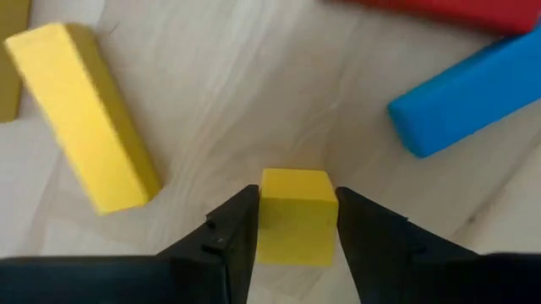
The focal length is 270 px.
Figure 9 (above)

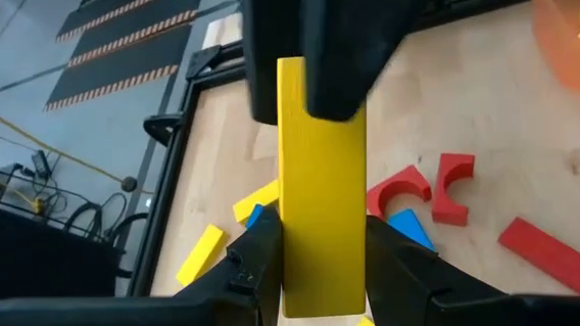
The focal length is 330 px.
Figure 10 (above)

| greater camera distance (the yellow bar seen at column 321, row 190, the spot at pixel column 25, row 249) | the spot at pixel column 25, row 249 |
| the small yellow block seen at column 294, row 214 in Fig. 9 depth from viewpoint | 102 millimetres |
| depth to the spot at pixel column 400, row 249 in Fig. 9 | 61 millimetres |
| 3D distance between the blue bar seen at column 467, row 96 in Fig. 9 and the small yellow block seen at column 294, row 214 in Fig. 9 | 79 millimetres |
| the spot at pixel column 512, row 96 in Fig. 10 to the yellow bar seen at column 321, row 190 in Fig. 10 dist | 343 millimetres |
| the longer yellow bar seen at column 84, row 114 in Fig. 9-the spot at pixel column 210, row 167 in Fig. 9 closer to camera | the longer yellow bar seen at column 84, row 114 in Fig. 9 |
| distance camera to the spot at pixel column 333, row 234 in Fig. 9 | 103 millimetres |
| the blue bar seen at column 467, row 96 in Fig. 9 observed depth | 102 millimetres |
